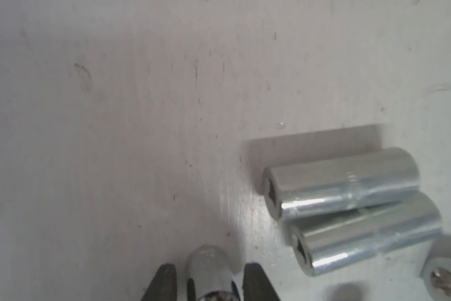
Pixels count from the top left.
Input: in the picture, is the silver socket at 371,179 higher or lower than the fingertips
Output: Higher
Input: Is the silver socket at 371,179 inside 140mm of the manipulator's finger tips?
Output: Yes
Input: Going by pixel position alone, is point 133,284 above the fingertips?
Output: No
